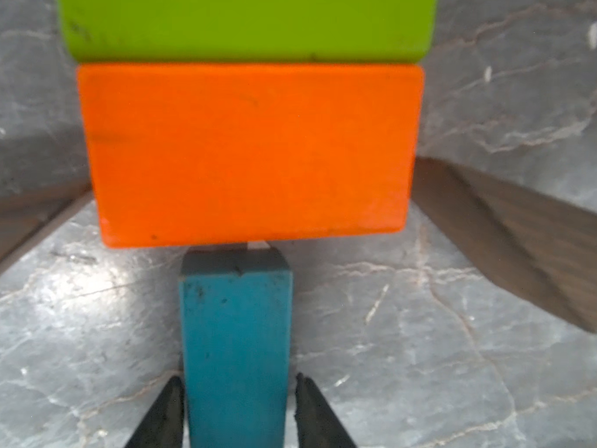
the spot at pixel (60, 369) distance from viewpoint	80 millimetres
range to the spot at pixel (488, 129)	99 millimetres
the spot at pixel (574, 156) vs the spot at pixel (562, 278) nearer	the spot at pixel (562, 278)
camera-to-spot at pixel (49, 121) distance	63 millimetres
